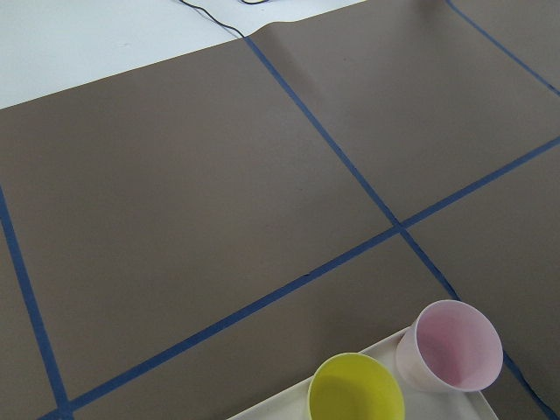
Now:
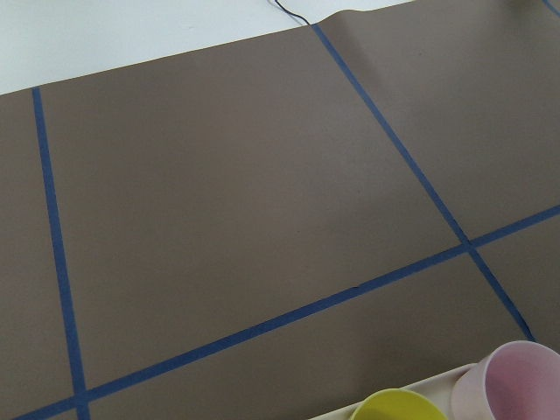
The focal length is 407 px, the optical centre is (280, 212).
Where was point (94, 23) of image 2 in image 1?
[27, 46]
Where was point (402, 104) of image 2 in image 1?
[332, 106]
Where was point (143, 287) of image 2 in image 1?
[111, 299]
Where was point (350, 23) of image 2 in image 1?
[279, 34]
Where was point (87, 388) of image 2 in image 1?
[70, 399]
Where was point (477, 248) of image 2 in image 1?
[407, 229]
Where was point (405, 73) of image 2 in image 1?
[332, 78]
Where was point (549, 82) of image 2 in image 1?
[457, 76]
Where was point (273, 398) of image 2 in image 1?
[243, 382]
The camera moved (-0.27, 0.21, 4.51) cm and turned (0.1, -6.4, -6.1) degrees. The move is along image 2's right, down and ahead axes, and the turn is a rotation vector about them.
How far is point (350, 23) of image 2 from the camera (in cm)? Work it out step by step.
Same point in image 1: (279, 34)
Lens distortion: small
Without the rotation = (279, 34) rotated by (-0.1, 6.4, 6.1) degrees = (344, 37)
Parallax in y = 37 − 23 = 14 px
Pixels from centre = 37 − 212 = -175 px
Depth = (focal length × move down − pixels from centre × move ahead) / parallax = (407 × 0.21 − (-175) × 4.51) / 14 = (85.47 − (-789.25)) / 14 = 874.72 / 14 = 62.5 cm
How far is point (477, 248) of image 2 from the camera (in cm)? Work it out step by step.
Same point in image 1: (407, 229)
Lens distortion: small
Without the rotation = (407, 229) rotated by (-0.1, 6.4, 6.1) degrees = (456, 247)
Parallax in x = 456 − 477 = -21 px
Pixels from centre = 456 − 280 = 176 px
Depth = (focal length × move right − pixels from centre × move ahead) / parallax = (407 × (-0.27) − 176 × 4.51) / (-21) = (-109.89 − 793.76) / (-21) = -903.65 / (-21) = 43.0 cm
